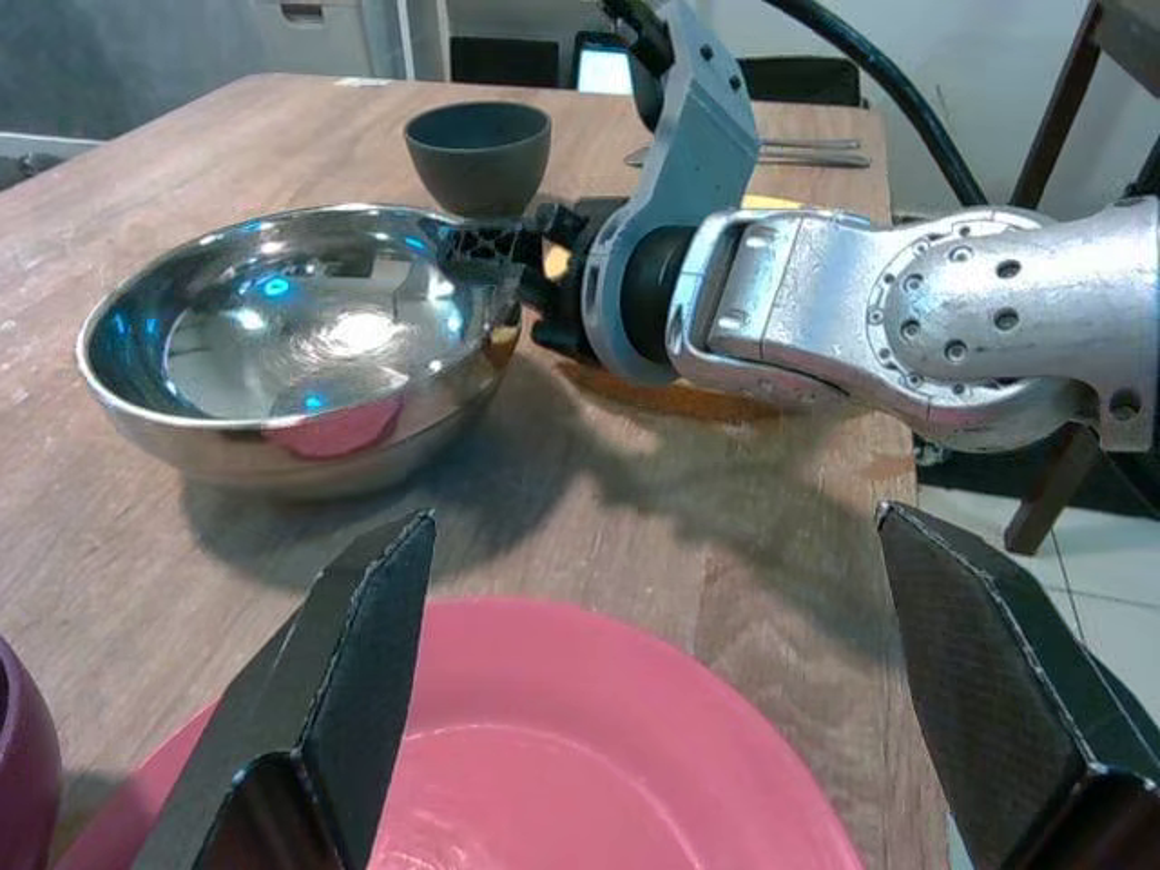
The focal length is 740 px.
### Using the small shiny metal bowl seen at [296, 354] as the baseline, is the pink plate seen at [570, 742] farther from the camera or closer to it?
closer

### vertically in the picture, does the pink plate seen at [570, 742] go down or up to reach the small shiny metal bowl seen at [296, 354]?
up

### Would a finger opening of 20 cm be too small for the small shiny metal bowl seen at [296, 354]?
nope

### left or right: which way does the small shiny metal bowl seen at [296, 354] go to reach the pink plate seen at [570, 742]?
right

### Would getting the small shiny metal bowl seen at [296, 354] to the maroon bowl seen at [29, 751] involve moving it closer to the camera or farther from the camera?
closer

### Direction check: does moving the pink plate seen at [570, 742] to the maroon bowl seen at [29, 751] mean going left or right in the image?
left

